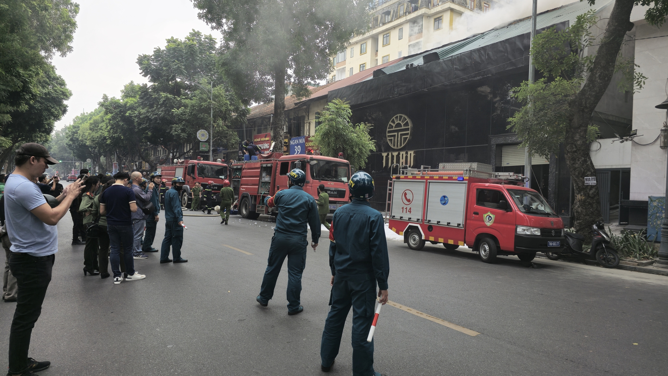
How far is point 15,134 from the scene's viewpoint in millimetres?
31391

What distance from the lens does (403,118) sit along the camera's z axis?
2373 cm

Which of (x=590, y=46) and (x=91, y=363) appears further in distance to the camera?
(x=590, y=46)

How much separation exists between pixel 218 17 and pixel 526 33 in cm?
1630

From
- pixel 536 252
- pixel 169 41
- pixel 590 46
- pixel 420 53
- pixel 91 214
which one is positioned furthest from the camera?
pixel 169 41

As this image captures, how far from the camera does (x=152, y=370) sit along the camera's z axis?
138 inches

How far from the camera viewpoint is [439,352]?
403 centimetres

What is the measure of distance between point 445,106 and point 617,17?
11.0m

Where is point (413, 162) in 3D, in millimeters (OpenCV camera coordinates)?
(4379, -1390, 23062)

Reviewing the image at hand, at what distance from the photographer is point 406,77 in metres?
23.5

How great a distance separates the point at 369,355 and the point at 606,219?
15.6 metres

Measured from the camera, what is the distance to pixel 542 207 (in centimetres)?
969

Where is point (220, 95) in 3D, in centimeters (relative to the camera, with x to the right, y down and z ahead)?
(-975, -796, 3612)

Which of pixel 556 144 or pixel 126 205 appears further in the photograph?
pixel 556 144

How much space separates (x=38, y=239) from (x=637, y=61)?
1708 cm

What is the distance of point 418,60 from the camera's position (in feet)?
90.0

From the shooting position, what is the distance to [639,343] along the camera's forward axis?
449 cm

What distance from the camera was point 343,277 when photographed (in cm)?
342

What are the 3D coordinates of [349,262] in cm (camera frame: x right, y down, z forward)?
(12, 60, 338)

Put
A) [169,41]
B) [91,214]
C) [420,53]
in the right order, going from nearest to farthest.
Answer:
[91,214], [420,53], [169,41]

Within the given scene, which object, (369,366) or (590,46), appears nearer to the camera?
(369,366)

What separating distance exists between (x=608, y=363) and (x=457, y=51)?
2219 cm

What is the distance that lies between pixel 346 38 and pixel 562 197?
15205 millimetres
